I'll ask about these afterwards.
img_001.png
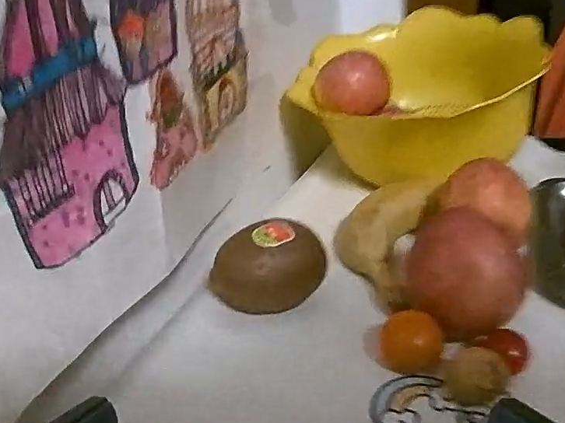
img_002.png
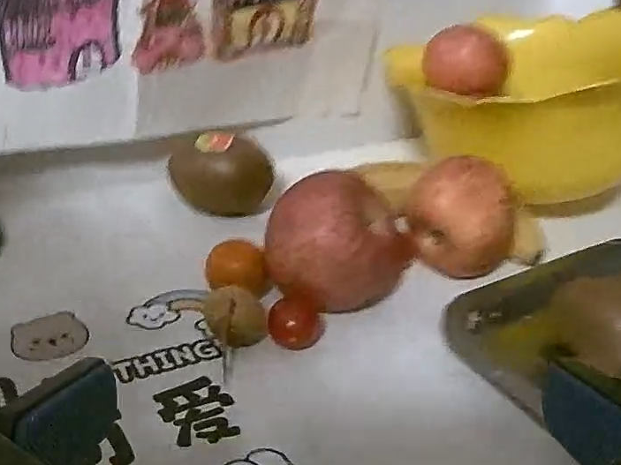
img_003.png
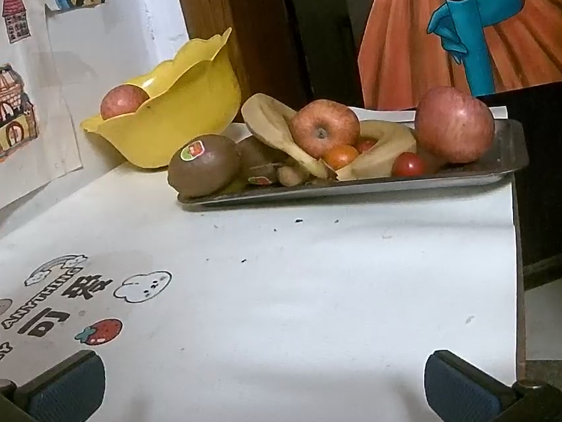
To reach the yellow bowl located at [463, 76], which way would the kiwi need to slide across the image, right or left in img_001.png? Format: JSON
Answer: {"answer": "right"}
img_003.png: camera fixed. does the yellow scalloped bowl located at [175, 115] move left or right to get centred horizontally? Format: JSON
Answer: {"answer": "right"}
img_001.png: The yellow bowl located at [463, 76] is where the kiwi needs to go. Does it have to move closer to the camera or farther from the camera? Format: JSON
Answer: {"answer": "farther"}
